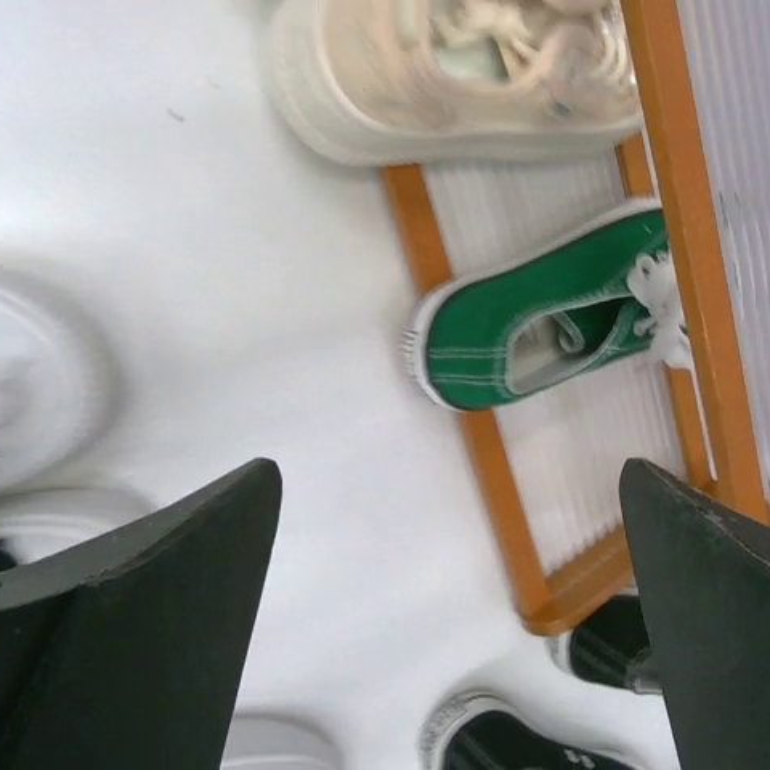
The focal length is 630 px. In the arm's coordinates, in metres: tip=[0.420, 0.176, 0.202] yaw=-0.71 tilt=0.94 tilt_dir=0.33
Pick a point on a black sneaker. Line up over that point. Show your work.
Black sneaker: pixel (474, 733)
Where the gripper would land: (230, 397)
Gap right in the picture ≈ 0.120 m
Gap up in the picture ≈ -0.200 m
Picture right, in the arm's axes = (cos(yaw), sin(yaw)) = (cos(-0.71), sin(-0.71)) = (0.758, -0.652)
Picture up, in the arm's axes = (-sin(yaw), cos(yaw)) = (0.652, 0.758)
Move = gap right × picture right + gap up × picture up = 0.120 × (0.758, -0.652) + (-0.200) × (0.652, 0.758) = (-0.039, -0.230) m
New position = tip + move = (0.420, 0.176) + (-0.039, -0.230) = (0.381, -0.054) m
Length of the move = √((-0.039)² + (-0.230)²) = 0.233 m
Lined up before moving (within 0.02 m)? 0.233 ≥ 0.02, so no
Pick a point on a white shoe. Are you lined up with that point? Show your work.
White shoe: pixel (380, 81)
Where the gripper would land: (230, 397)
Gap right in the picture ≈ 0.036 m
Gap up in the picture ≈ 0.128 m
Picture right, in the arm's axes = (cos(yaw), sin(yaw)) = (cos(-0.71), sin(-0.71)) = (0.758, -0.652)
Picture up, in the arm's axes = (-sin(yaw), cos(yaw)) = (0.652, 0.758)
Move = gap right × picture right + gap up × picture up = 0.036 × (0.758, -0.652) + 0.128 × (0.652, 0.758) = (0.111, 0.074) m
New position = tip + move = (0.420, 0.176) + (0.111, 0.074) = (0.531, 0.250) m
Length of the move = √(0.111² + 0.074²) = 0.133 m
Lined up (within 0.02 m)? 0.133 ≥ 0.02, so no
